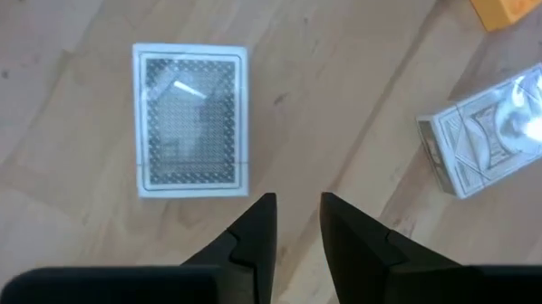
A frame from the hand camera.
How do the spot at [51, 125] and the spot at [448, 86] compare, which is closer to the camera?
The spot at [51, 125]
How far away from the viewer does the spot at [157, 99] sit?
Approx. 17.3 cm
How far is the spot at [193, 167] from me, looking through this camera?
Approx. 18.0 cm
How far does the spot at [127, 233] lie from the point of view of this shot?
Approx. 19.4 cm
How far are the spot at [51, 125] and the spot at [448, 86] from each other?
Approx. 27.2 cm
